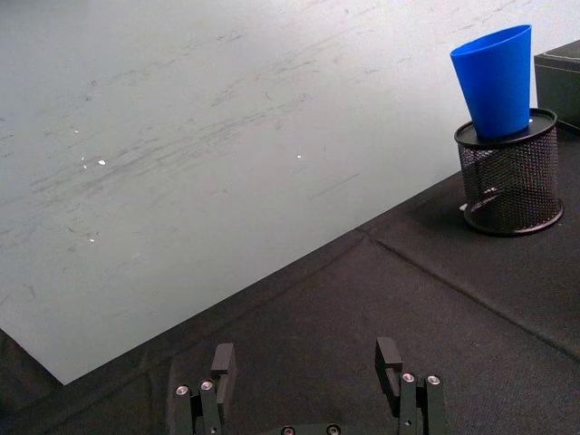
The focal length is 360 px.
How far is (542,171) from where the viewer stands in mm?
317

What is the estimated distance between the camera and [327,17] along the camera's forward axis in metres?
0.640

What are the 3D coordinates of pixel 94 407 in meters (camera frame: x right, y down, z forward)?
(-0.198, 0.197, 0.356)

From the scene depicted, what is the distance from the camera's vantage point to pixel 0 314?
635 millimetres

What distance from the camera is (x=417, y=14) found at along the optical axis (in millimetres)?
688

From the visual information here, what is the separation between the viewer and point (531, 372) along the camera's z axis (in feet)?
0.752

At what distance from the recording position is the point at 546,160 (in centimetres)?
31.5

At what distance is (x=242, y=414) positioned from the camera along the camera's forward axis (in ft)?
0.938

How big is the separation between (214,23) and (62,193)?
385 millimetres

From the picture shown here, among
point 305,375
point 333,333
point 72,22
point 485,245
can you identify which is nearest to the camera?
point 305,375

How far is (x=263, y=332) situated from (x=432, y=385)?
0.244 meters

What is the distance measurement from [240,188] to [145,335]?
367 mm

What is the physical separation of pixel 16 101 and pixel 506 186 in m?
0.675

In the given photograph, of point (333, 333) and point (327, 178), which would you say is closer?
point (333, 333)

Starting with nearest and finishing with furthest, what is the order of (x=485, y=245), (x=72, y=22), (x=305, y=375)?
(x=305, y=375)
(x=485, y=245)
(x=72, y=22)

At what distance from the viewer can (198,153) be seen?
2.131 feet

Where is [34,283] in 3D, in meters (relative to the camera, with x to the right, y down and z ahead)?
(-0.461, 0.129, 0.636)

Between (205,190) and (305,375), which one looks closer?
(305,375)

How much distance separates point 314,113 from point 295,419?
1.801 feet

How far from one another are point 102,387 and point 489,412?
0.367m

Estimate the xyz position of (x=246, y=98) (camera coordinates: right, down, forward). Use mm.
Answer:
(-82, -205, 643)

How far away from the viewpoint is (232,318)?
1.324ft
